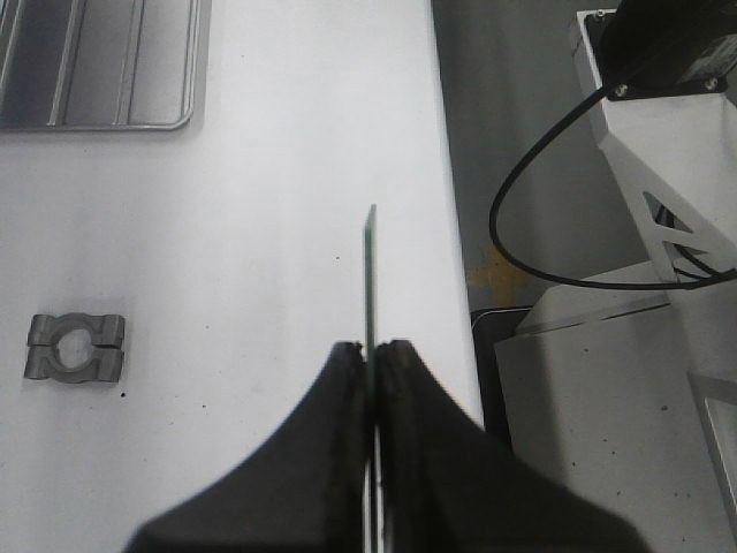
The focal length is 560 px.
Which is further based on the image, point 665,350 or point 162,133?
point 665,350

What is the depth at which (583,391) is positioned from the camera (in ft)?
2.385

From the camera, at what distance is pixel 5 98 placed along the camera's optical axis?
40.1 centimetres

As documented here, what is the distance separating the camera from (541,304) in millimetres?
970

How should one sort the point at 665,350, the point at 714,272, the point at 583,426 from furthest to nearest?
the point at 583,426
the point at 665,350
the point at 714,272

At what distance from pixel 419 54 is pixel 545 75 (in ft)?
3.369

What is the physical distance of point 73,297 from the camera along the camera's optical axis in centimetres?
35.5

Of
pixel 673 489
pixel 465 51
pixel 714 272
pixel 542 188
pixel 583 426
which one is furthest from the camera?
pixel 465 51

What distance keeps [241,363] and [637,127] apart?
322 millimetres

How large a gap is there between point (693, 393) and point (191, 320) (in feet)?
1.525

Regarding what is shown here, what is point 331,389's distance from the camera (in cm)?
10.0

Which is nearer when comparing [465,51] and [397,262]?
[397,262]

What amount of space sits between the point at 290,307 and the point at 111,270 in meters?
0.117

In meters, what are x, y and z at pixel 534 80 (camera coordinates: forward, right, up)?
(1.344, 0.392, 0.404)

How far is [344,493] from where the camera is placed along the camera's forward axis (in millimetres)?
68

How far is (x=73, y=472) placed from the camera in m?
0.320

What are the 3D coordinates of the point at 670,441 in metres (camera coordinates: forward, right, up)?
(0.590, 0.312, -0.198)

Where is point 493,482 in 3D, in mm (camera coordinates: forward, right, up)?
(69, 15, -28)

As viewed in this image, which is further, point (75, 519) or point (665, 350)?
point (665, 350)

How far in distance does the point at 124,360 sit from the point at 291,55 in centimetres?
24.6

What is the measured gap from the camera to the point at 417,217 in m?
0.385

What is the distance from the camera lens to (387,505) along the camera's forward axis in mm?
88

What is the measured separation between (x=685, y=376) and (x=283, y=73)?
0.494 meters
